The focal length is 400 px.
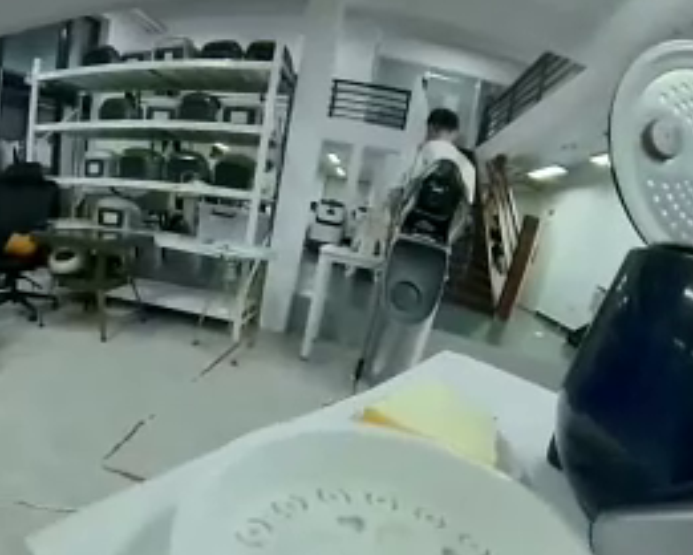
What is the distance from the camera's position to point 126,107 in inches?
111.85

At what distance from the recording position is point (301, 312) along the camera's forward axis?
131.09 inches

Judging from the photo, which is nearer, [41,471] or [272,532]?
[272,532]

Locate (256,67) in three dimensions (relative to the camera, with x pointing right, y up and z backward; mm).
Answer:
(-509, 1360, -2561)

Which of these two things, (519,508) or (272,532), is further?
(519,508)

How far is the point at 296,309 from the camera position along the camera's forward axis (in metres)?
3.34

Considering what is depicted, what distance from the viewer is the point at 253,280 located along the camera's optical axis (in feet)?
9.97

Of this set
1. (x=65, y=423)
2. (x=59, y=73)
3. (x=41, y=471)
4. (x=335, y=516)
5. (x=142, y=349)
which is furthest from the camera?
(x=59, y=73)

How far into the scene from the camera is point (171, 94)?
3065mm

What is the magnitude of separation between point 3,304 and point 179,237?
5.046 ft

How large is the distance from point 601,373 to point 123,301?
10.693ft

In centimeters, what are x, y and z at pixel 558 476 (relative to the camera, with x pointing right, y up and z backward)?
(21.1, -17.2, -34.4)

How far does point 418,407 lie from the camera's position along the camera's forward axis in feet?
1.11

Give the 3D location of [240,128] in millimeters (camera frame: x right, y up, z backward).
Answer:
(-644, 988, -2628)

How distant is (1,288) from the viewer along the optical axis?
258.3 cm

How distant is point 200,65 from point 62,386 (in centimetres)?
221.9

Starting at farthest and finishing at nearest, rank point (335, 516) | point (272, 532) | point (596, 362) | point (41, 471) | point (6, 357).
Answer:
point (6, 357) → point (41, 471) → point (596, 362) → point (335, 516) → point (272, 532)

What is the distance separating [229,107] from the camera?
276.7 centimetres

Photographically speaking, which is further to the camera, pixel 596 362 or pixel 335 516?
pixel 596 362

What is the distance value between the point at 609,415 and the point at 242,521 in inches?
10.58

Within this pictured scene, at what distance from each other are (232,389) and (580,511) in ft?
6.24

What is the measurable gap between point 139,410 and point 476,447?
5.439ft

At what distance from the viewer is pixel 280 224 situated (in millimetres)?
3117
